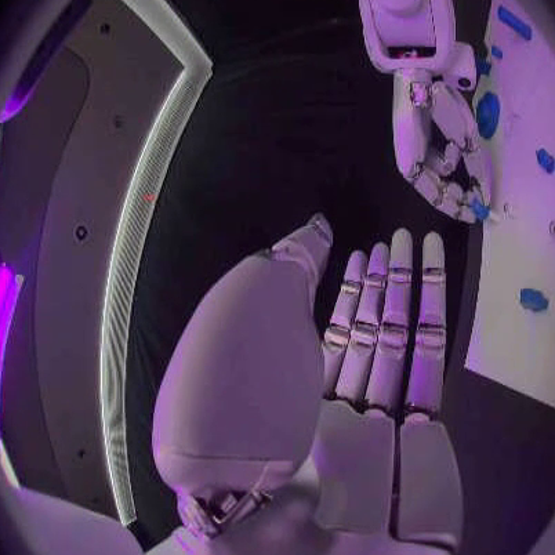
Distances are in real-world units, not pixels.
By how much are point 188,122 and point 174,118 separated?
12.8 centimetres

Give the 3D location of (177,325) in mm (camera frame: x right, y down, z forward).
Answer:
(-453, 166, 772)

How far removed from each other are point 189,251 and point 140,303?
1.894 feet

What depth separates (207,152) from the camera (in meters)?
0.943

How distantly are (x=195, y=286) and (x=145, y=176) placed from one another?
98.6 cm

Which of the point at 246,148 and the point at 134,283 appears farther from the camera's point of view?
the point at 134,283

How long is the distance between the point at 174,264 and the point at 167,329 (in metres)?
0.255

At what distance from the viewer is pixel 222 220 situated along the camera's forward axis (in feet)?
2.407

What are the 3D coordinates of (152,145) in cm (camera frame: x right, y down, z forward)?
(-97.2, -81.0, 114.4)

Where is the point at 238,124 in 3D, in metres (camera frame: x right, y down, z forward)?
(-0.218, -0.640, 0.862)

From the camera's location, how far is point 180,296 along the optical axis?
2.601ft

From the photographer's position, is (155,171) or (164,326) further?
(155,171)

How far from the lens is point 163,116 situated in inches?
46.01

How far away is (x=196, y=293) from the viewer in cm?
73.4

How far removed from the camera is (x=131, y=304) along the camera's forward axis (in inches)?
43.92

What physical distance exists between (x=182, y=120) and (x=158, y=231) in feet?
2.799

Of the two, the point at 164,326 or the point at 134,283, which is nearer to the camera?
the point at 164,326

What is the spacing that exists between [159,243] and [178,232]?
0.225m

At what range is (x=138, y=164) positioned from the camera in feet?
3.584

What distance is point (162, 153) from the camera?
1.204m

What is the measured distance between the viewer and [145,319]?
0.949 m
